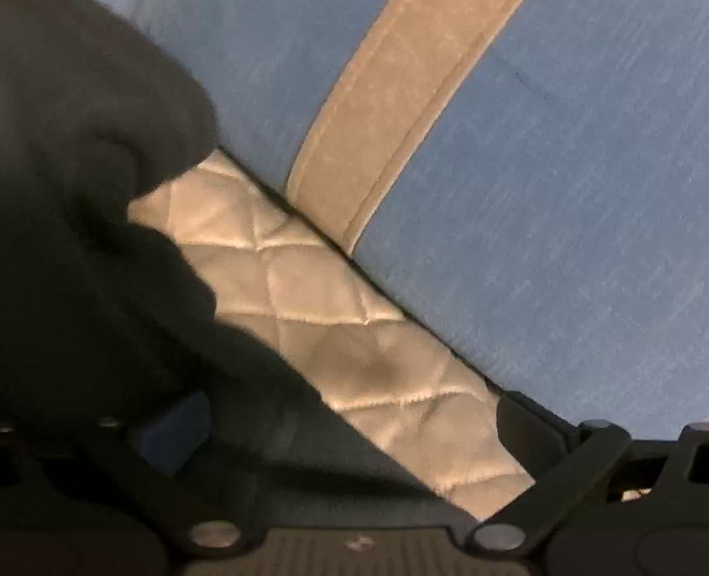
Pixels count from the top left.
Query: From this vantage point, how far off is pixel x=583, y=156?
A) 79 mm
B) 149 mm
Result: B) 149 mm
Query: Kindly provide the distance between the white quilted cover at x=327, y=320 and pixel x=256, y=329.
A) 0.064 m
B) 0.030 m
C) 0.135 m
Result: B) 0.030 m
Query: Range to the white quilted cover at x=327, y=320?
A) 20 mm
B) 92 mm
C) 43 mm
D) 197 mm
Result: D) 197 mm
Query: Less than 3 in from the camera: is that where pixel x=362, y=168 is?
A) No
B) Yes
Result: A) No
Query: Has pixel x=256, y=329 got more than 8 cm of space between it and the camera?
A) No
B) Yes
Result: B) Yes
